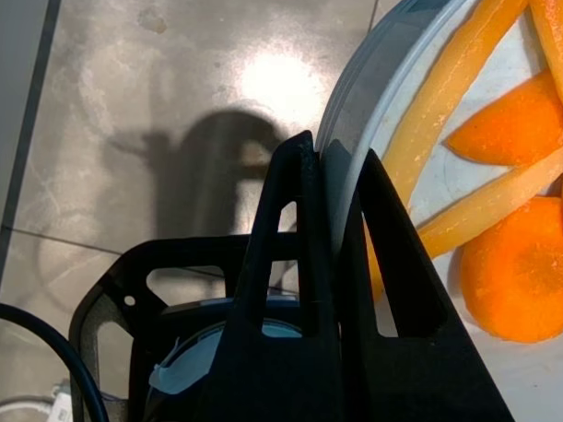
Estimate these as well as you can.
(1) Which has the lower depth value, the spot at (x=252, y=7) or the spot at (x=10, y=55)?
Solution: The spot at (x=10, y=55)
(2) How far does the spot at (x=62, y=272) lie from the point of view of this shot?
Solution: ~75.0 cm
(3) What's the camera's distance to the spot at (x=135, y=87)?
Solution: ~72.5 cm
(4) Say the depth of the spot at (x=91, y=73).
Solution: ~71.8 cm
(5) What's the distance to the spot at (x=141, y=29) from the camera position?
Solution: ~71.7 cm
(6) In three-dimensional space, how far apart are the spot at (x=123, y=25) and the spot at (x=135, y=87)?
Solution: ~7.7 cm
